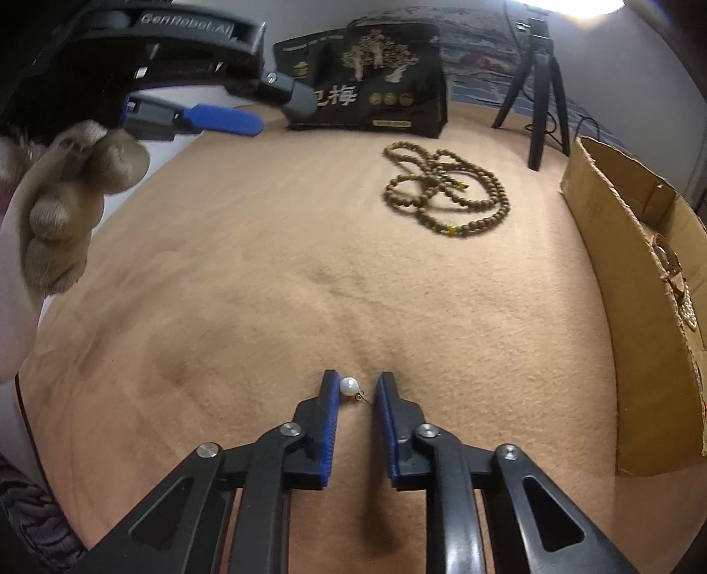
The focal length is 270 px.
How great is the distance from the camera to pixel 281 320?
144 mm

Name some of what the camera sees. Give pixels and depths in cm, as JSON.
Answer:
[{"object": "small white pearl earring", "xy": [348, 387], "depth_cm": 11.4}]

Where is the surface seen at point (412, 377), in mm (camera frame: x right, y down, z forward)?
(26, 32, 118)

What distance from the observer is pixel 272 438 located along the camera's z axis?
0.07 meters

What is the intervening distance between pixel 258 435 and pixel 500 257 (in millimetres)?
167

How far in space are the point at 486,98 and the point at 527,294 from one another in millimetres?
627

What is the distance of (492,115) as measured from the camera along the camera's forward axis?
32.2 cm

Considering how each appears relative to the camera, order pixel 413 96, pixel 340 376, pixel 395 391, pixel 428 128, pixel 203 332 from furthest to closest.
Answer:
pixel 428 128
pixel 413 96
pixel 203 332
pixel 340 376
pixel 395 391

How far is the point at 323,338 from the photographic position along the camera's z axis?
135 mm

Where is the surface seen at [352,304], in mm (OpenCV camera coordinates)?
(-2, -1, 144)

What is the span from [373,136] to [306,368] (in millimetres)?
277

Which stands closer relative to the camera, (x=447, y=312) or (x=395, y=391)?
(x=395, y=391)

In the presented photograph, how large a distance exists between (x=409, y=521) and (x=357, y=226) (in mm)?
172

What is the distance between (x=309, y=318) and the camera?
14.2cm

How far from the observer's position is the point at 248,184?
242 mm

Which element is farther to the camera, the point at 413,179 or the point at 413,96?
the point at 413,96

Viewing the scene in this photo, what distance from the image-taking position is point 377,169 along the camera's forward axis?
22.3cm

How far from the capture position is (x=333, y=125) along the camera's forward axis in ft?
1.00
